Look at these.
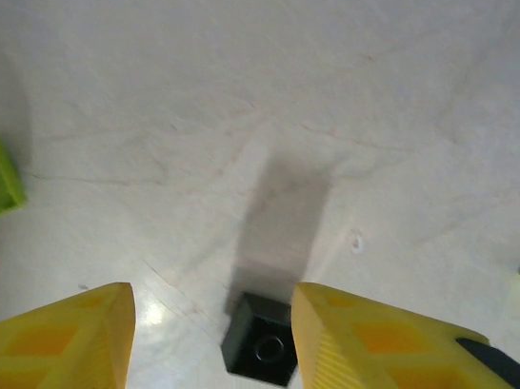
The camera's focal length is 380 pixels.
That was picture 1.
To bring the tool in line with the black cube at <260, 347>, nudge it right.
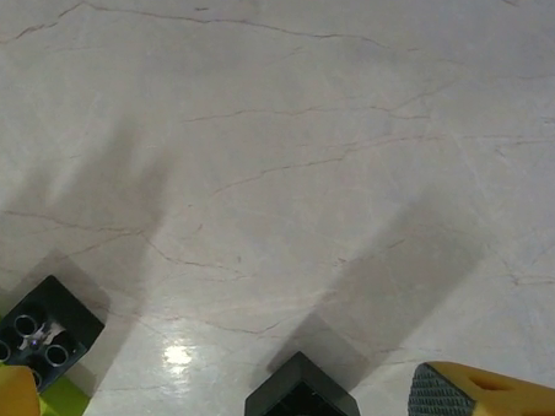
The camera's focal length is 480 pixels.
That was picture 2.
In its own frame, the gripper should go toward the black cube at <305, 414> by 3.1 cm to the right and 7.3 cm down.
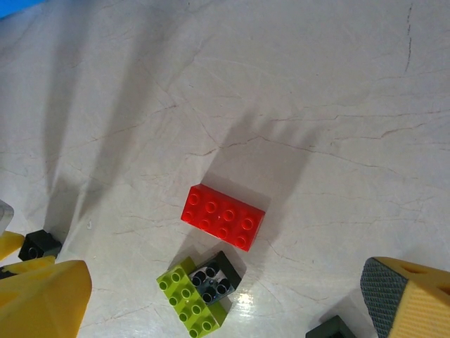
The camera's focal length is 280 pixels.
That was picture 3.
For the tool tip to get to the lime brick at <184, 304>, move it 3.5 cm to the left, 14.0 cm down and 9.7 cm forward.
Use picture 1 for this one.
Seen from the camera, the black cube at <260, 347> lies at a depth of 16.8 cm.
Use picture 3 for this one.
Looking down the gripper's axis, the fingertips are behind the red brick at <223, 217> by 11.3 cm.
